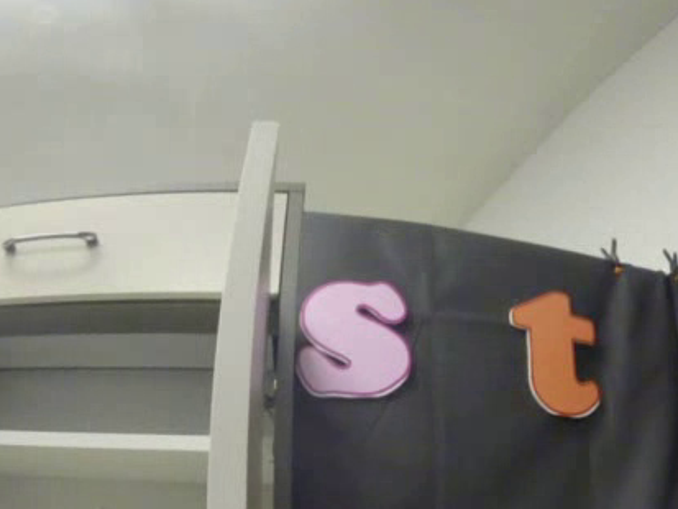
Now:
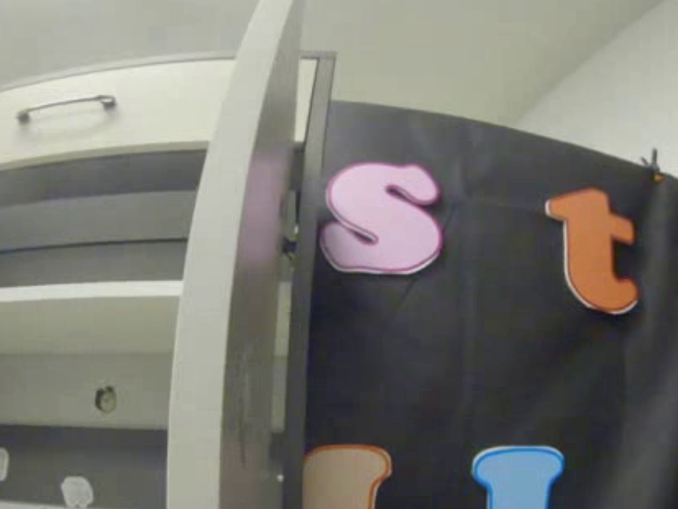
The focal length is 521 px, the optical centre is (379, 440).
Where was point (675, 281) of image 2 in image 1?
[636, 375]
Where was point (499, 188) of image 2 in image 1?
[465, 300]
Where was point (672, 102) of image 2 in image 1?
[626, 186]
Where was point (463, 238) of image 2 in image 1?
[431, 356]
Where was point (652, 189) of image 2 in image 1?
[612, 282]
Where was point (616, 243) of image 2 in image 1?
[577, 346]
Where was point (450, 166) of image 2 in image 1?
[417, 281]
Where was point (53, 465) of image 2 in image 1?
out of view
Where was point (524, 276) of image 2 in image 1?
[490, 389]
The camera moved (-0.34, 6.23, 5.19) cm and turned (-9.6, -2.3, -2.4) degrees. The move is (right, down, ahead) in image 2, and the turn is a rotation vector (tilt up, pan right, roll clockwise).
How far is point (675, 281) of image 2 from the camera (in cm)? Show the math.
Match in image 1: (636, 375)
Lens distortion: too large to triangulate
Estimated depth ~ 77.5 cm
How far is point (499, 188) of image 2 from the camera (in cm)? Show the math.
Match in image 1: (465, 300)
Lens distortion: too large to triangulate
Estimated depth ~ 76.5 cm
